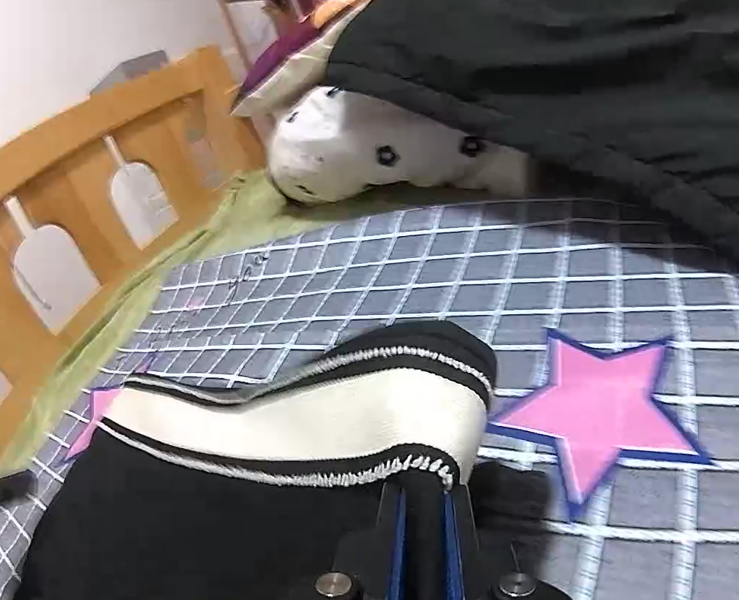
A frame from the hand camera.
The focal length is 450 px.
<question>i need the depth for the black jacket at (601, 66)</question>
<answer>Its depth is about 294 millimetres.</answer>
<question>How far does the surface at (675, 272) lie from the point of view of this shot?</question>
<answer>275 millimetres, roughly.</answer>
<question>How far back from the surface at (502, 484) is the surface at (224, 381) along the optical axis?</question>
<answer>Something like 181 millimetres.</answer>
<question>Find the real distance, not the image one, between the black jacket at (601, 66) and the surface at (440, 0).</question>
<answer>Straight line: 193 millimetres.</answer>
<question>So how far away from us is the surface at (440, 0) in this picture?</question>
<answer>I'd say 392 millimetres.</answer>
